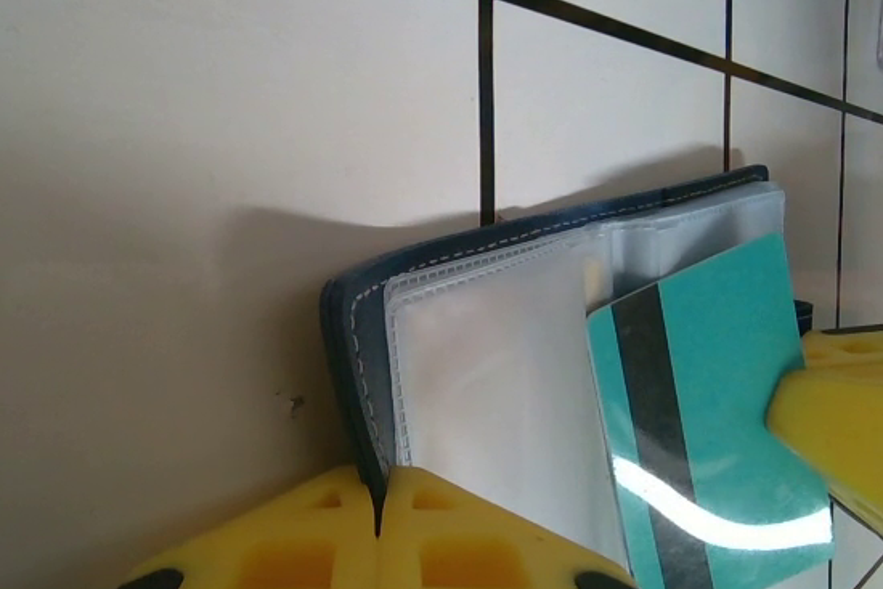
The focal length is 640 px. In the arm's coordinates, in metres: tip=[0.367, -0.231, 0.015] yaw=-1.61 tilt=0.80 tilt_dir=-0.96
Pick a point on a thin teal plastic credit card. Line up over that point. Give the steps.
Thin teal plastic credit card: at (708, 410)
Where the gripper would land: (351, 488)
Error right in the image: about 0.085 m
Error up in the image: about 0.003 m
Image right, in the arm's axes = (cos(yaw), sin(yaw)) = (cos(-1.61), sin(-1.61)) = (-0.039, -0.999)
Image up, in the arm's axes = (-sin(yaw), cos(yaw)) = (0.999, -0.039)
Move = error right * image right + error up * image up = 0.085 * (-0.039, -0.999) + 0.003 * (0.999, -0.039) = (0.000, -0.085) m
Goal = tip + move = (0.367, -0.231) + (0.000, -0.085) = (0.367, -0.316) m
Distance to move = sqrt(0.000^2 + (-0.085)^2) = 0.085 m
Lined up before the move (within 0.02 m)? 0.085 >= 0.02, so no
